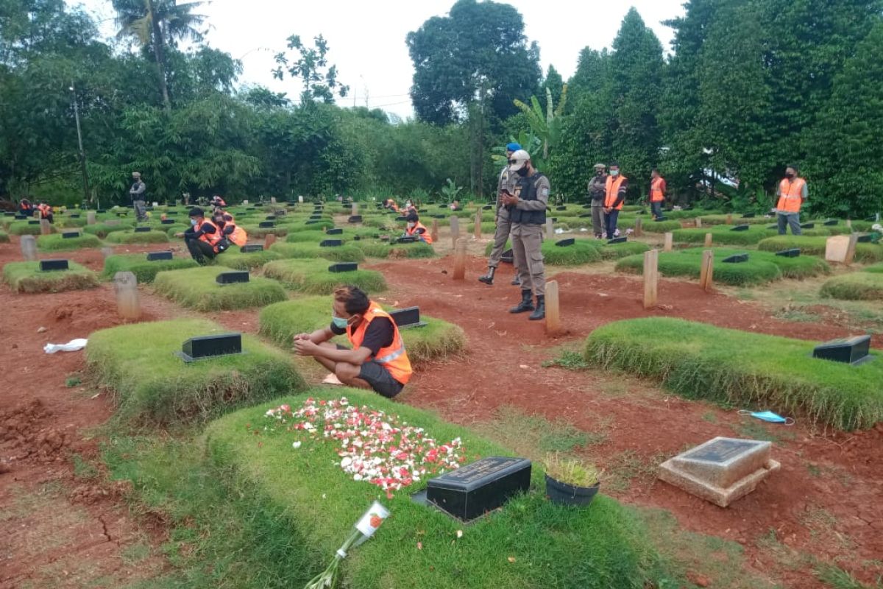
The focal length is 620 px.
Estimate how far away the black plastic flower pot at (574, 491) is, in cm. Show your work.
Opposite edges: (545, 483), (598, 491)
Actual size ~ 24.7 cm
Size in pixels = sqrt((598 - 545)**2 + (491 - 483)**2) = 54 px
Distance from the camera = focal length * actual size / size in pixels = 620 * 24.7 / 54 = 283.6 cm
